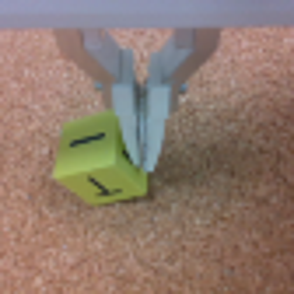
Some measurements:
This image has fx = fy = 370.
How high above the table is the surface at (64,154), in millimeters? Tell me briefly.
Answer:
The surface at (64,154) is 37 mm above the table.
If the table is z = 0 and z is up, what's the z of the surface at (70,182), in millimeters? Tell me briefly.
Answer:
Relative to the table, the height of the surface at (70,182) is 30 mm.
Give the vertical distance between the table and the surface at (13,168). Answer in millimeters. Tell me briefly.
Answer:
The surface at (13,168) is 0 mm above the table.
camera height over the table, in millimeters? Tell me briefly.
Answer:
The camera is 181 mm above the table.
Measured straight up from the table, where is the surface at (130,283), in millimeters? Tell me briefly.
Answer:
The surface at (130,283) is 0 mm above the table.
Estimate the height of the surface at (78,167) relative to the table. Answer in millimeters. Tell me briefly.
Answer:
The surface at (78,167) is 40 mm above the table.
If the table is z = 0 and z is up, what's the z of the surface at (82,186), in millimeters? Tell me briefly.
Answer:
Measured up from the table, the surface at (82,186) is at 22 mm.
